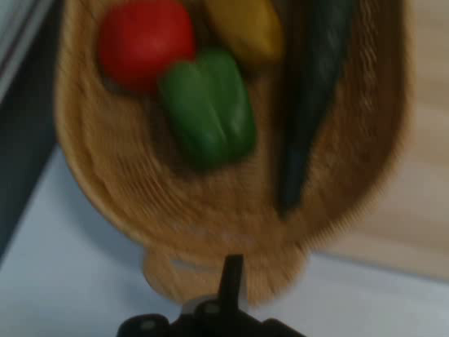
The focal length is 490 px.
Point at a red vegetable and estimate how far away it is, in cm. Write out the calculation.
Pixel: (144, 39)
Edges: (104, 70), (183, 7)
Apparent size = sqrt((183 - 104)**2 + (70 - 7)**2) = 101 px
Real size ~ 8.0 cm
Depth = focal length * real size / apparent size = 490 * 8.0 / 101 = 38.8 cm
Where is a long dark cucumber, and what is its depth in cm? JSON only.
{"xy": [314, 83], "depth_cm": 37.4}
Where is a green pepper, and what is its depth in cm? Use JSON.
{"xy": [208, 108], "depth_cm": 36.8}
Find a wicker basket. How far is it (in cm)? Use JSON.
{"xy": [123, 206], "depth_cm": 37.9}
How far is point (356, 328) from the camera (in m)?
0.384
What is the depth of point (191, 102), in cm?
36.5
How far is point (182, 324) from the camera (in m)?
0.126
